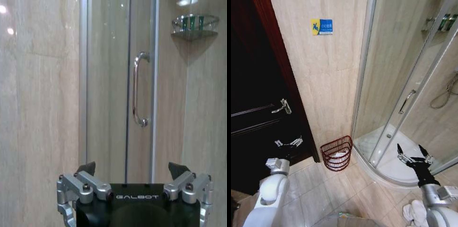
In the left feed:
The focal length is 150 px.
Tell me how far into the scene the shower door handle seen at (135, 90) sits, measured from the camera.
About 432 millimetres.
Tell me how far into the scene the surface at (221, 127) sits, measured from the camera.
About 966 millimetres.
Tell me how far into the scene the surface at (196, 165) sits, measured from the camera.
About 1116 millimetres.
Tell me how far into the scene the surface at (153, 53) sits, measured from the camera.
About 428 millimetres.
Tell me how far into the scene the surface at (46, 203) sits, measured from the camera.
About 759 millimetres.
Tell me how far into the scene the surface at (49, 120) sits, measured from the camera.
About 741 millimetres.
